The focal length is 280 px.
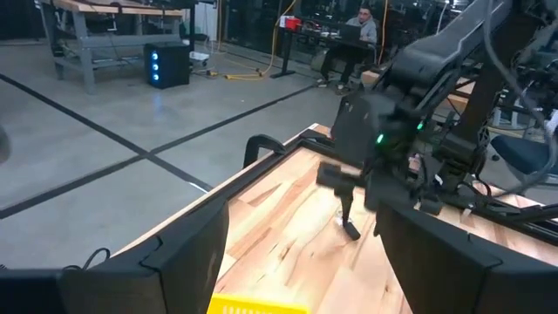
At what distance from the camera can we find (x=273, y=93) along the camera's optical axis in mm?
3975

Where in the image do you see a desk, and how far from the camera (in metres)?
(351, 43), 3.625 metres

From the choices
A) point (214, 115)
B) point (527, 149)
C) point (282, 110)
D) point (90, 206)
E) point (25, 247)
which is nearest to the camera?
point (25, 247)

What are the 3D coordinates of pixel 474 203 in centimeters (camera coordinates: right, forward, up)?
(42.8, 61.6, -9.7)

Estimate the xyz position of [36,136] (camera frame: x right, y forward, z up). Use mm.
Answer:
(-1925, 2196, 183)

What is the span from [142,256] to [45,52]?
17.867 ft

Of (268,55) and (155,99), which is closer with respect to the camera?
(155,99)

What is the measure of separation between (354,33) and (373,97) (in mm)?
3738

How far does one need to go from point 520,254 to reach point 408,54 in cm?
32.8

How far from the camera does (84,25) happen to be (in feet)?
9.303

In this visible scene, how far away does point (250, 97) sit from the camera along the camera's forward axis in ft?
12.115

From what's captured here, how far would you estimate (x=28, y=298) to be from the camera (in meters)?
0.035

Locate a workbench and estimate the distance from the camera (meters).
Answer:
(114, 18), 3.234 meters

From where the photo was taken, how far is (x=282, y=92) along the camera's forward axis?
4.051m

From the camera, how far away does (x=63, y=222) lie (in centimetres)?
151.6

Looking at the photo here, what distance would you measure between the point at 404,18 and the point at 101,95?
3724mm

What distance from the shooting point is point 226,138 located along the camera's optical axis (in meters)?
2.632

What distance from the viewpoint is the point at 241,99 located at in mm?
3572

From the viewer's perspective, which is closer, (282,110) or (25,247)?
(25,247)
